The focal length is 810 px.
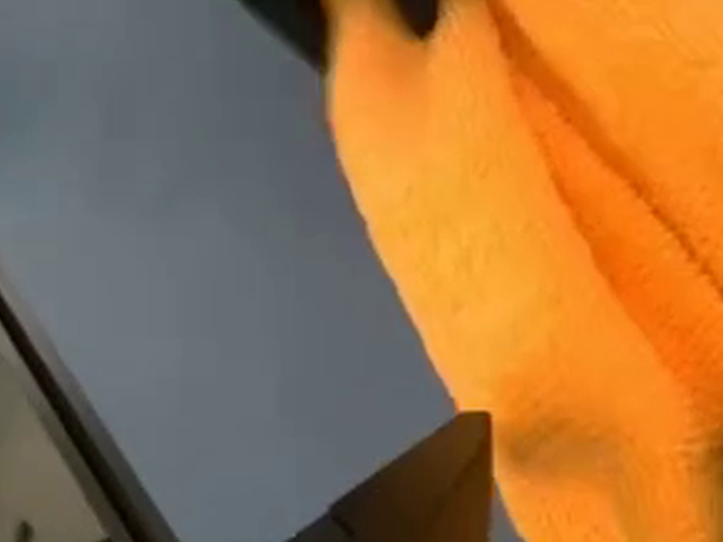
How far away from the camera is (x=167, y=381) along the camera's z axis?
23.5 centimetres

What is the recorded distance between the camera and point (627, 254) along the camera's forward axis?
0.123 m

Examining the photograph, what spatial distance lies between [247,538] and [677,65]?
14.7 centimetres

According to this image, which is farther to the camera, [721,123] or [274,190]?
[274,190]

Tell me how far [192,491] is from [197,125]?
10.0cm

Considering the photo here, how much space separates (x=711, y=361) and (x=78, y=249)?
0.218 m

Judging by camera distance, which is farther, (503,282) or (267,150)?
(267,150)

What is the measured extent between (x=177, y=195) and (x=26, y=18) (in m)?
0.130

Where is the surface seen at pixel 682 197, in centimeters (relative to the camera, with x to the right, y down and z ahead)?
(4.9, -1.2, 11.9)

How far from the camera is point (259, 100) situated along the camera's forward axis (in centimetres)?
22.4

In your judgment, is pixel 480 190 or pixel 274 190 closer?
pixel 480 190

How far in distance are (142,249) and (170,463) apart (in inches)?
2.50

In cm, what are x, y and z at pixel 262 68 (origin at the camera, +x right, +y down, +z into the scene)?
(-2.4, -5.3, 22.6)

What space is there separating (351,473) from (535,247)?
78 millimetres

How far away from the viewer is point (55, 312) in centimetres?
28.3

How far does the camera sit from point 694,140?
117 mm

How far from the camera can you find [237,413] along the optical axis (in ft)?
0.695

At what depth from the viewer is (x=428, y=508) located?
0.246 ft

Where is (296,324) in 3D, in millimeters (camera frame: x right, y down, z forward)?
(-14, 13, 201)

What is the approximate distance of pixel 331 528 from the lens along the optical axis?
2.87 inches

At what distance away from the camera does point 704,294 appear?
0.376ft
